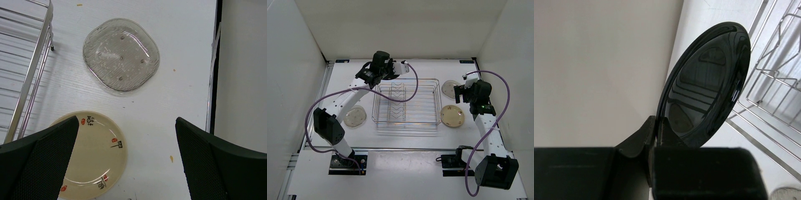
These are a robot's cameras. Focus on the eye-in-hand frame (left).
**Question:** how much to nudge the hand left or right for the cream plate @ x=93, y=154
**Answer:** Left by 7 cm.

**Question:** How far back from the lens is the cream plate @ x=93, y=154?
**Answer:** 30 cm.

